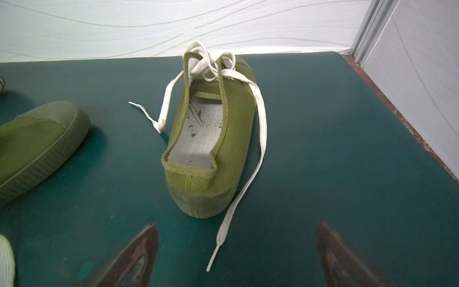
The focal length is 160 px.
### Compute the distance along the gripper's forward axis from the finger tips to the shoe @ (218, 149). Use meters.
0.074

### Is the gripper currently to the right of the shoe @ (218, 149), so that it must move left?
yes

